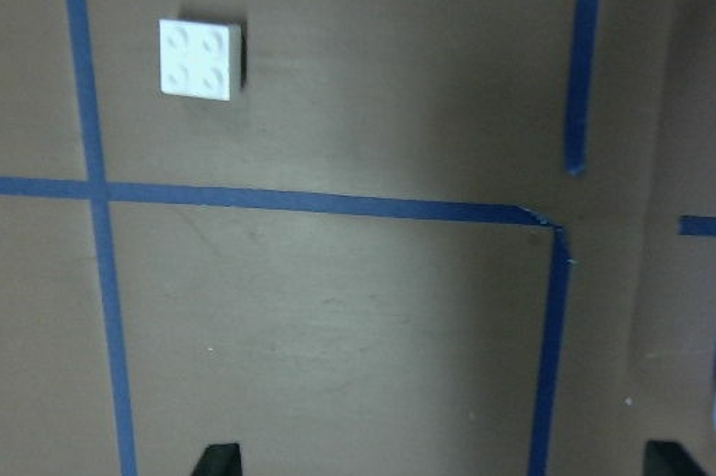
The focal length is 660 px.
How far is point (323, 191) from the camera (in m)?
0.34
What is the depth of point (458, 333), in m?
0.36
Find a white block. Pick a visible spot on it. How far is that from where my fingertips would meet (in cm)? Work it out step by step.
Where the fingertips would meet: pixel (445, 450), depth ~ 16.0 cm
White block: pixel (200, 53), depth ~ 30.4 cm
Forward = object depth - fingertip depth = 30.4 - 16.0 = 14.4 cm
Right of the fingertips ~ -10.2 cm
Down from the fingertips ~ -13.2 cm
Total distance = sqrt(forward**2 + right**2 + down**2) = sqrt(14.4**2 + (-10.2)**2 + (-13.2)**2) = 22.0 cm
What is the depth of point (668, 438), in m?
0.37
